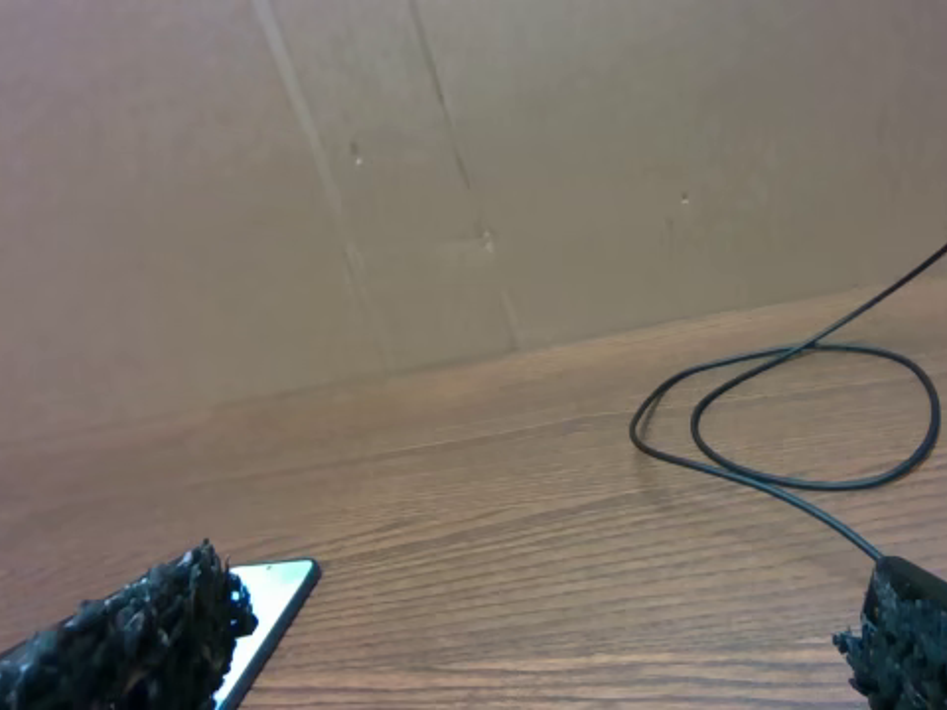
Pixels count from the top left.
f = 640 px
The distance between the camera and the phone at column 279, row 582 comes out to 41 centimetres.
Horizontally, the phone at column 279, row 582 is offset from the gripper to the left.
